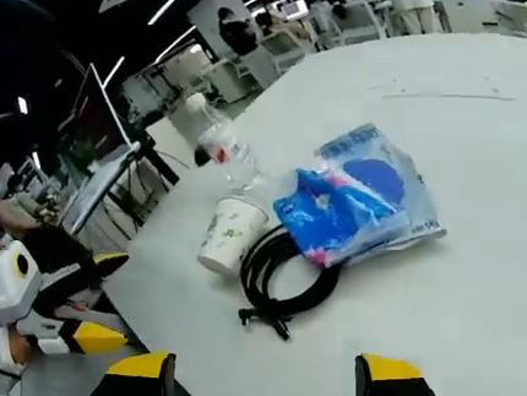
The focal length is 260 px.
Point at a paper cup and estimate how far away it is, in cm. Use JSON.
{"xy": [238, 223], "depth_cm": 29.4}
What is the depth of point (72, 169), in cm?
114.1
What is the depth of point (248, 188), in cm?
43.0
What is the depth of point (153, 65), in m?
4.140
